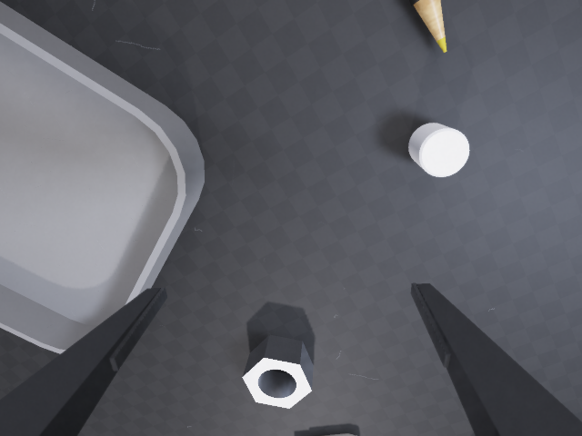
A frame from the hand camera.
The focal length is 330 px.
Q: Depth estimate for the spot at (239,306), please.
(1) 65.1 centimeters
(2) 31.2 centimeters
(3) 45.1 centimeters
(4) 21.6 centimeters
A: 4
Q: Estimate how far from the lens the spot at (155,413) is.
(1) 26.3 centimeters
(2) 12.4 centimeters
A: 1
Q: Length of the straight line joining the nut at (276,381) and the tray at (43,176)?
(1) 18.8 centimeters
(2) 36.7 centimeters
A: 1
Q: From this vantage point, how far off is the tray at (43,176)?
(1) 8.5 centimeters
(2) 12.8 centimeters
(3) 5.6 centimeters
(4) 19.4 centimeters
A: 4
Q: Measure the straight-line distance from the spot at (298,166) to the cylinder at (438,149).
(1) 7.0 centimeters
(2) 1.6 centimeters
(3) 3.3 centimeters
A: 1
